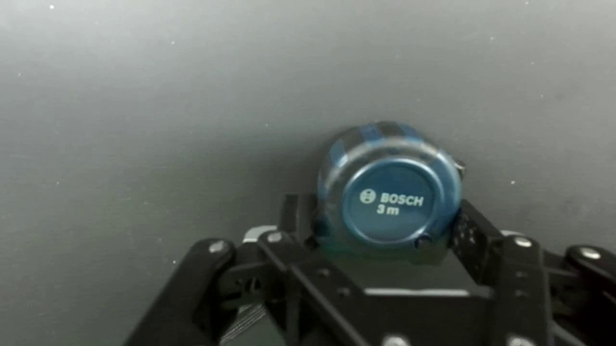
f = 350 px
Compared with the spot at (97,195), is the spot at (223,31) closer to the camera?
yes
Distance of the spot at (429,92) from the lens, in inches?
6.6 inches
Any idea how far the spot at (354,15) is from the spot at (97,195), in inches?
6.1 inches
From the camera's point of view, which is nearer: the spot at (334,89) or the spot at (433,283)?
the spot at (334,89)
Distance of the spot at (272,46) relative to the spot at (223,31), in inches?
0.9 inches
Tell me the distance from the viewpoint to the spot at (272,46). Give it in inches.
6.3 inches
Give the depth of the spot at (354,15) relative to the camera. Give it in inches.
6.1 inches
